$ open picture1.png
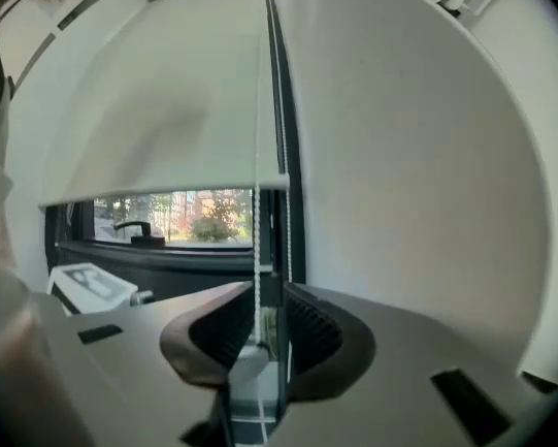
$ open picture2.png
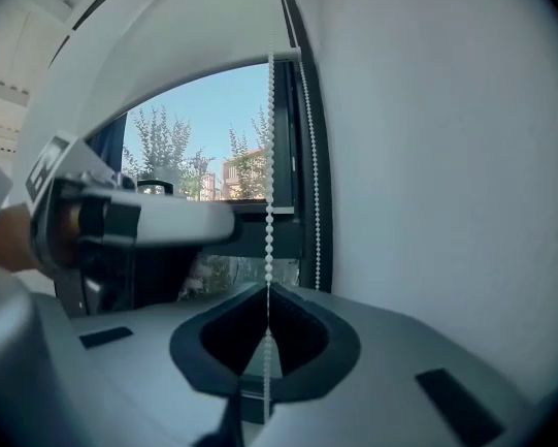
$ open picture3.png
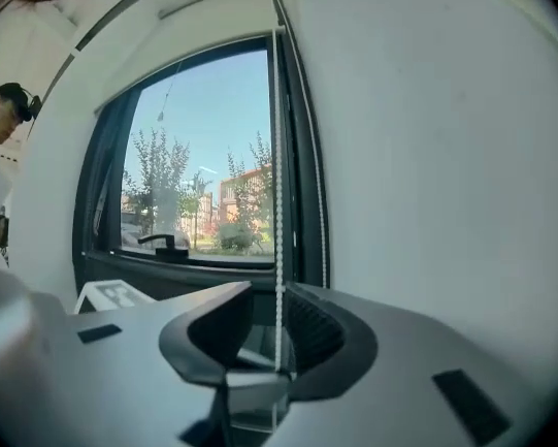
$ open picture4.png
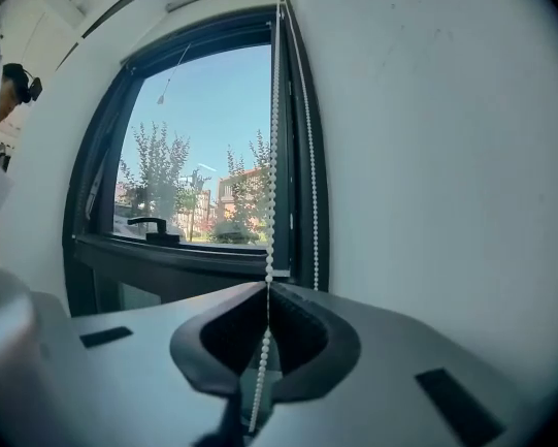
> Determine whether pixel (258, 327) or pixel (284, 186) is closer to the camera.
Pixel (258, 327) is closer to the camera.
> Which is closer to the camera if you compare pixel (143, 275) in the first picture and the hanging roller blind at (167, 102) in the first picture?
The hanging roller blind at (167, 102) in the first picture is closer.
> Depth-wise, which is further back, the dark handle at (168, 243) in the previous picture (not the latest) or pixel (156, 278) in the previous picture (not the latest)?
The dark handle at (168, 243) in the previous picture (not the latest).
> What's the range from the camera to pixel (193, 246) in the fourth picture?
Looks like 34.1 cm.
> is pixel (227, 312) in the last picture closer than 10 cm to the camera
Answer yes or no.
Yes.
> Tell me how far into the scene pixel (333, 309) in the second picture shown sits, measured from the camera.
Approximately 7.4 cm.
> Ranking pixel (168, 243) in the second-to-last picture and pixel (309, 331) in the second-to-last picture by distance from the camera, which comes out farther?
pixel (168, 243) in the second-to-last picture
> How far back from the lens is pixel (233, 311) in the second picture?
Somewhere near 7.5 cm.
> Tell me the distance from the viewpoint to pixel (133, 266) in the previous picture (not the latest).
It's about 28.7 cm away.
